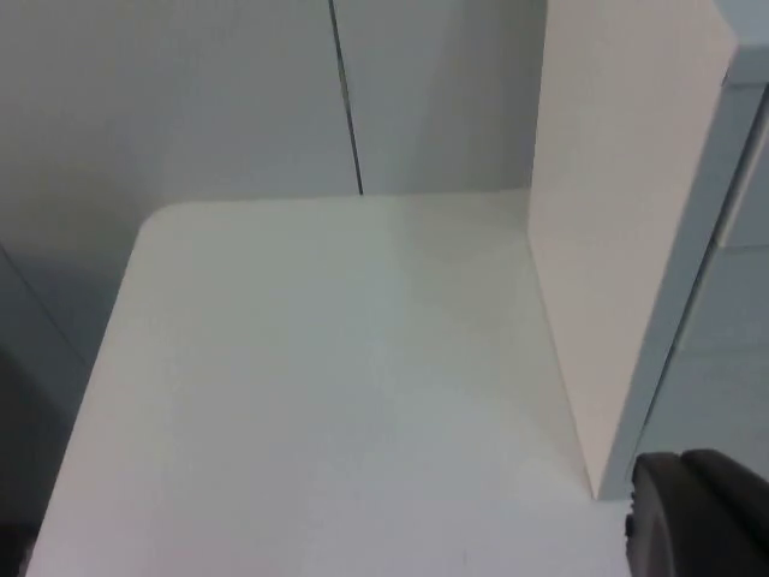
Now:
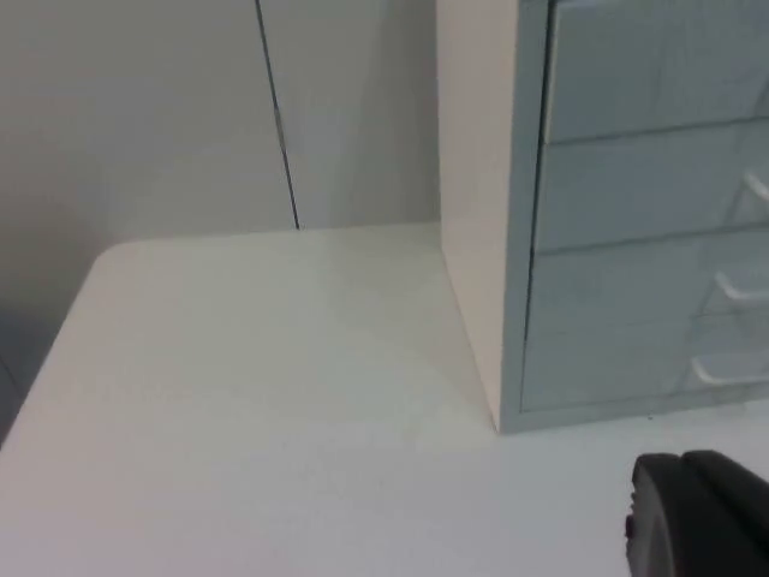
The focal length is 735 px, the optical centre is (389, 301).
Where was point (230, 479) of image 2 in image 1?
[296, 535]
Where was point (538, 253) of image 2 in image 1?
[679, 354]
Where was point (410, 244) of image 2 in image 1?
[489, 223]
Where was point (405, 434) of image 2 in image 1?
[488, 489]
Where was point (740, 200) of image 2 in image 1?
out of view
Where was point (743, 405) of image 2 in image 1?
out of view
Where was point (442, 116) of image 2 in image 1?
[545, 98]
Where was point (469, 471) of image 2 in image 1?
[561, 545]
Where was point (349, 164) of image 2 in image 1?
[422, 126]
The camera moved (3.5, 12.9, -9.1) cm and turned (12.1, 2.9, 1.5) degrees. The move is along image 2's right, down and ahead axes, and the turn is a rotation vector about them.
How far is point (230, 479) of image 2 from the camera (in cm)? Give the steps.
Match in image 1: (296, 535)
Lens distortion: small
With the camera's turn undone = (296, 535) rotated by (-12.1, -2.9, -1.5) degrees = (256, 727)
Shift in y = 727 - 479 = 248 px
Pixels from centre = 727 - 301 = 426 px
Depth = (focal length * move down - pixels from centre * move ahead) / shift = (735 * 12.9 - 426 * (-9.1)) / 248 = (9481.5 - (-3876.6)) / 248 = 13358.1 / 248 = 53.9 cm
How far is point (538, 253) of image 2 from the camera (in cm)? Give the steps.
Match in image 1: (679, 354)
Lens distortion: small
With the camera's turn undone = (679, 354) rotated by (-12.1, -2.9, -1.5) degrees = (650, 505)
Shift in y = 505 - 253 = 252 px
Pixels from centre = 505 - 301 = 204 px
Depth = (focal length * move down - pixels from centre * move ahead) / shift = (735 * 12.9 - 204 * (-9.1)) / 252 = (9481.5 - (-1856.4)) / 252 = 11337.9 / 252 = 45.0 cm
